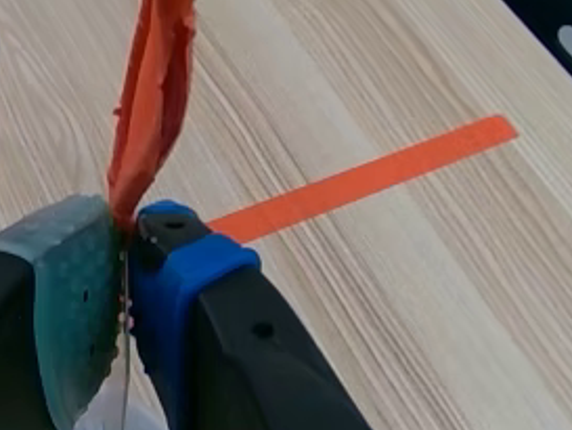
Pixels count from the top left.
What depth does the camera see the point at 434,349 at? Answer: 42.8 cm
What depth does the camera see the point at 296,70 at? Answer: 51.3 cm
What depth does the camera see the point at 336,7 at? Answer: 54.7 cm
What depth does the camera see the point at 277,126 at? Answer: 48.7 cm
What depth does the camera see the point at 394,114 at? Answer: 50.6 cm
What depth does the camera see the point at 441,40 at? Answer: 54.4 cm
